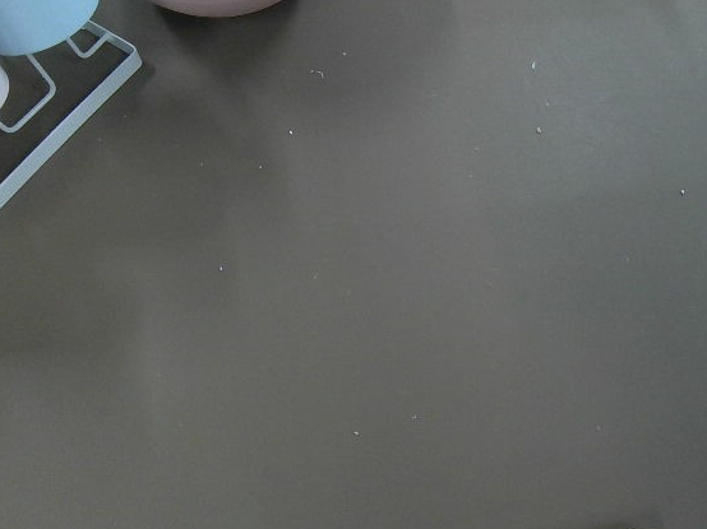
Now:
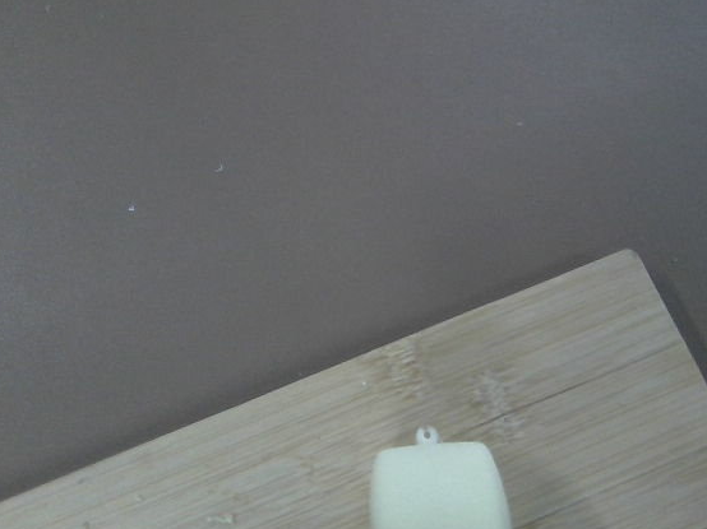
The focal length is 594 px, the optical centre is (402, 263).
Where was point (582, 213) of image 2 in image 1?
[628, 496]
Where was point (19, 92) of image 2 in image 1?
[288, 331]
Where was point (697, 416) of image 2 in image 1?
out of view
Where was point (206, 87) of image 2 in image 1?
[409, 357]
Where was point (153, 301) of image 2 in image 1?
[360, 499]
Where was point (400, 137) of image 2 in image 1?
[525, 420]
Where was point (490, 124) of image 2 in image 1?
[580, 424]
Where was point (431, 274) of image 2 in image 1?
[534, 518]
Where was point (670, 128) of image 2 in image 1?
[685, 450]
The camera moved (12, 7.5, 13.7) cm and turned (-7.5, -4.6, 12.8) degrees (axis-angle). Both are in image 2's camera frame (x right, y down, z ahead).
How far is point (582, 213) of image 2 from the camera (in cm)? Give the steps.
Same point in image 1: (628, 496)
Lens distortion: small
Corrected for the turn = (628, 496) rotated by (7.5, 4.6, -12.8) degrees = (713, 357)
Parallax in y = 357 - 213 = 144 px
Pixels from centre = 357 - 263 = 94 px
Depth = (focal length × move down - pixels from centre × move ahead) / parallax = (594 × 7.5 - 94 × 13.7) / 144 = (4455 - 1287.8) / 144 = 3167.2 / 144 = 22.0 cm
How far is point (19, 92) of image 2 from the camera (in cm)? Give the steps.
Same point in image 1: (288, 331)
Lens distortion: small
Corrected for the turn = (288, 331) rotated by (7.5, 4.6, -12.8) degrees = (346, 271)
Parallax in x = 346 - 19 = 327 px
Pixels from centre = 346 - 402 = -56 px
Depth = (focal length × move right - pixels from centre × move ahead) / parallax = (594 × 12 - (-56) × 13.7) / 327 = (7128 - (-767.2)) / 327 = 7895.2 / 327 = 24.1 cm
